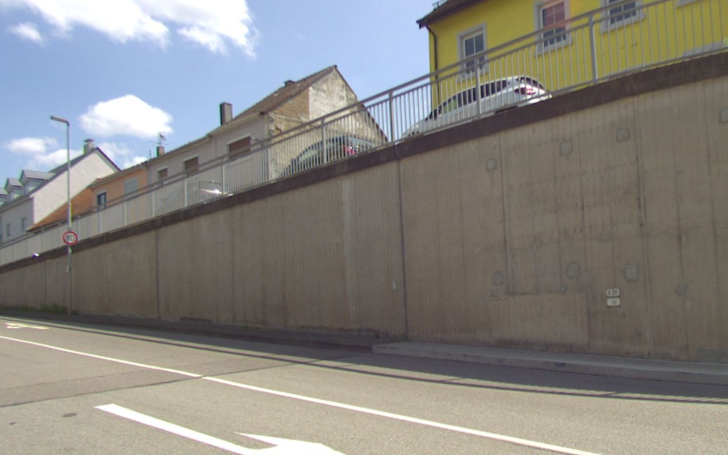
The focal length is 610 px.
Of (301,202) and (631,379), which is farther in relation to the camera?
(301,202)

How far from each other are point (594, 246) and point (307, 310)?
793 cm

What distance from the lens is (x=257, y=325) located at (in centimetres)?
1717

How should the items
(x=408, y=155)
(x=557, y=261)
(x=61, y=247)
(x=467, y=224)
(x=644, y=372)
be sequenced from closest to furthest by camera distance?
1. (x=644, y=372)
2. (x=557, y=261)
3. (x=467, y=224)
4. (x=408, y=155)
5. (x=61, y=247)

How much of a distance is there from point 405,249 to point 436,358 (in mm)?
2899

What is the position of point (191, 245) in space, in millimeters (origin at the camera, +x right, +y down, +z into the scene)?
(-5474, 596, 20256)

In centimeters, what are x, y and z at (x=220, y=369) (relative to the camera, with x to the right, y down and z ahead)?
(-247, 241, 1079)

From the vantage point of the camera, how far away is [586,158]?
1015cm

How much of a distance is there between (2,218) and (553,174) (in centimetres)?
6210

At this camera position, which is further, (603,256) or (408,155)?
(408,155)

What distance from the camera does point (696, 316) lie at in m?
8.70

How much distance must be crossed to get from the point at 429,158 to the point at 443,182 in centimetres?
64

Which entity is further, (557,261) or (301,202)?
(301,202)

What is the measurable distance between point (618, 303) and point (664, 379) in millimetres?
1820

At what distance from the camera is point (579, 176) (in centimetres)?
1023

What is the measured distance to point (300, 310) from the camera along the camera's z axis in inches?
619

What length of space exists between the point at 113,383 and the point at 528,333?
22.6 feet

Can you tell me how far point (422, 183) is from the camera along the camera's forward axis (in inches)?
505

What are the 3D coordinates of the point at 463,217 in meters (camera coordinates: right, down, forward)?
(2.00, -0.21, 11.96)

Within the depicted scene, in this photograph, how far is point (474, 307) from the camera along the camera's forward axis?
11.6 meters

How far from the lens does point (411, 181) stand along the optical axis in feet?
42.8

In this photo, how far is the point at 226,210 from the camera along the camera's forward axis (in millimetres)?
18460

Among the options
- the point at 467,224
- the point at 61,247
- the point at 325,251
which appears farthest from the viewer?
the point at 61,247
